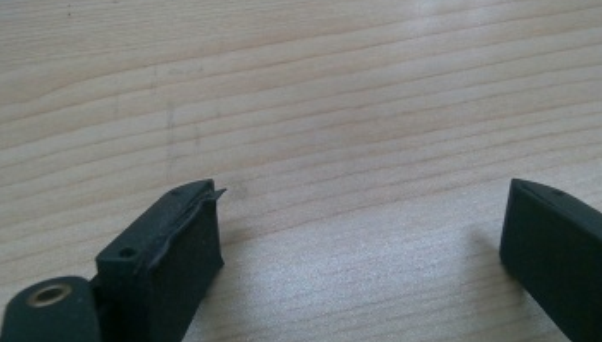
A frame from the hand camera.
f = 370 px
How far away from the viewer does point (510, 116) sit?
around 12.5 cm
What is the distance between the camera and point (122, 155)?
around 12.6 cm
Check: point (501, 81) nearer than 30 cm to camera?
yes
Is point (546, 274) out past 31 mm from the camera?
yes
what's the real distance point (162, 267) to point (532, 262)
around 7.7 cm
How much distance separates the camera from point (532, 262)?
around 8.0 cm
